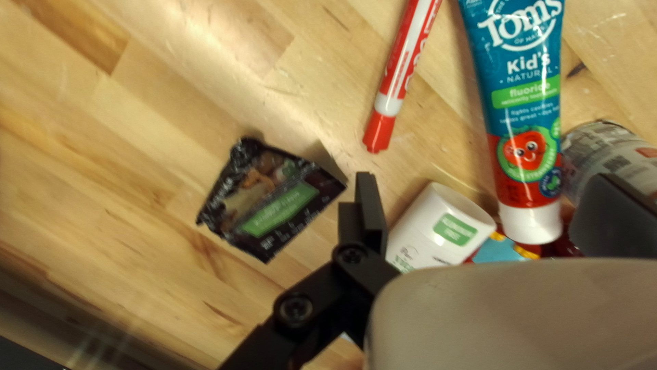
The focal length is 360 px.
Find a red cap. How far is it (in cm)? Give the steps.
Pixel: (382, 122)
Edges: (372, 152), (384, 115)
Size in pixels = √((384 − 372)² + (152 − 115)²) = 39 px
Real size ≈ 2.5 cm
Distance from the camera = focal length × real size / size in pixels = 360 × 2.5 / 39 = 23.1 cm
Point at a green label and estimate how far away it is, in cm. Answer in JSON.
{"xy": [281, 210], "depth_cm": 27.6}
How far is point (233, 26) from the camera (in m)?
0.225
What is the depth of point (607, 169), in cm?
19.8
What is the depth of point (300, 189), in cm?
26.2
